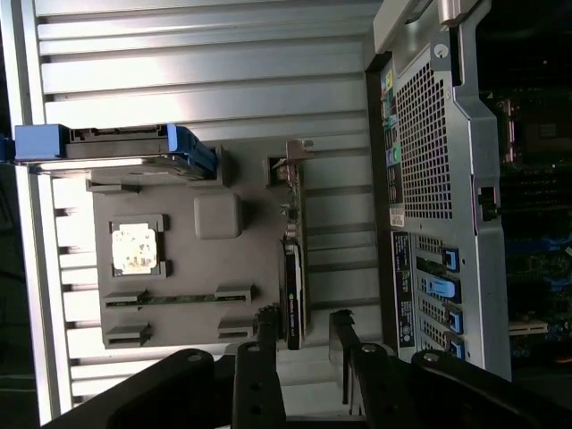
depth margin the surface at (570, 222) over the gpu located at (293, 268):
67 millimeters
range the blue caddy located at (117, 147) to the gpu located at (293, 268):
157 millimeters
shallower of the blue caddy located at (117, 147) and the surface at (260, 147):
the blue caddy located at (117, 147)
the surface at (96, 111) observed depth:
364 millimeters
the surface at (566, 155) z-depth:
351 millimeters
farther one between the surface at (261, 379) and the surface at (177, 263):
the surface at (177, 263)
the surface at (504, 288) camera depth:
203 millimeters
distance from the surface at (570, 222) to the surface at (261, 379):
400 millimeters
